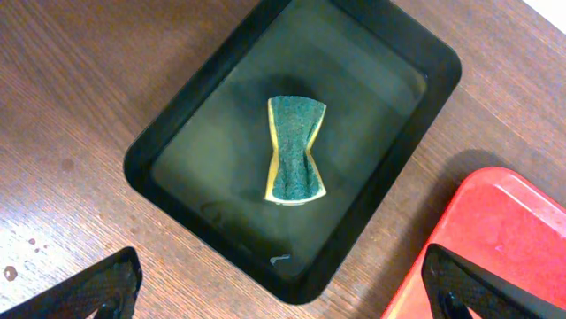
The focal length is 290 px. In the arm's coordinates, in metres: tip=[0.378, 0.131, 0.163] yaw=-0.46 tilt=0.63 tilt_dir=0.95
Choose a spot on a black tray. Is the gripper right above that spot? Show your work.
Black tray: at (177, 133)
Going straight down, the gripper lands at: (261, 228)
Error right in the picture ≈ -0.079 m
Error up in the picture ≈ 0.086 m
Picture right, in the arm's axes = (cos(yaw), sin(yaw)) = (cos(-0.46), sin(-0.46)) = (0.896, -0.444)
Picture up, in the arm's axes = (-sin(yaw), cos(yaw)) = (0.444, 0.896)
Move = error right * picture right + error up * picture up = -0.079 * (0.896, -0.444) + 0.086 * (0.444, 0.896) = (-0.033, 0.112) m
Goal = tip + move = (0.378, 0.131) + (-0.033, 0.112) = (0.345, 0.243) m
Distance to move = sqrt((-0.033)^2 + 0.112^2) = 0.117 m
Lined up (within 0.02 m)? 0.117 >= 0.02, so no
